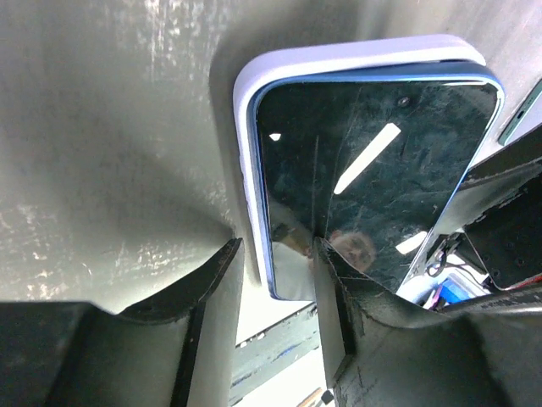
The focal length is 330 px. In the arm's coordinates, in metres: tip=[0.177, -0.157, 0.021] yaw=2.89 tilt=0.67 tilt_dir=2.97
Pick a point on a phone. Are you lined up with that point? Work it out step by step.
Phone: pixel (356, 156)
Where the gripper would land if it went straight down: (277, 246)
Error right in the image ≈ 0.022 m
Error up in the image ≈ 0.052 m
Image right, in the arm's axes = (cos(yaw), sin(yaw)) = (cos(2.89), sin(2.89)) = (-0.969, 0.249)
Image up, in the arm's axes = (-sin(yaw), cos(yaw)) = (-0.249, -0.969)
Move = error right * image right + error up * image up = 0.022 * (-0.969, 0.249) + 0.052 * (-0.249, -0.969) = (-0.034, -0.045) m
Goal = tip + move = (0.177, -0.157) + (-0.034, -0.045) = (0.143, -0.202) m
Length of the move = sqrt((-0.034)^2 + (-0.045)^2) = 0.056 m
Lined up (within 0.02 m)? 0.056 >= 0.02, so no
